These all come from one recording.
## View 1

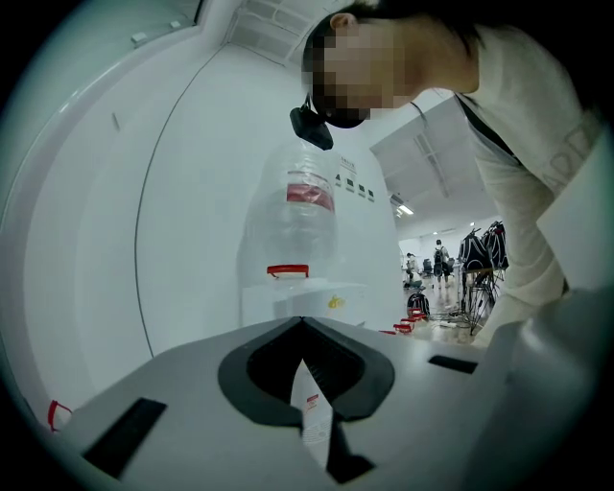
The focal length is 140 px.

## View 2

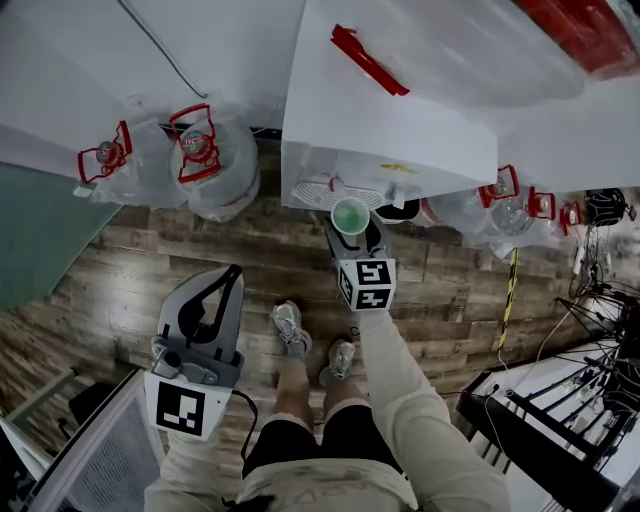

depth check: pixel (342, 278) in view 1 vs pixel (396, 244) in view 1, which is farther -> pixel (396, 244) in view 1
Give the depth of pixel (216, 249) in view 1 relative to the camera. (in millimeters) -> 433
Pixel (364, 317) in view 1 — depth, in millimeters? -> 355
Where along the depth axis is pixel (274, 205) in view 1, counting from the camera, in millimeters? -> 376
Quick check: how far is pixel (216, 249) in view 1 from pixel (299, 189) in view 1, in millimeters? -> 330
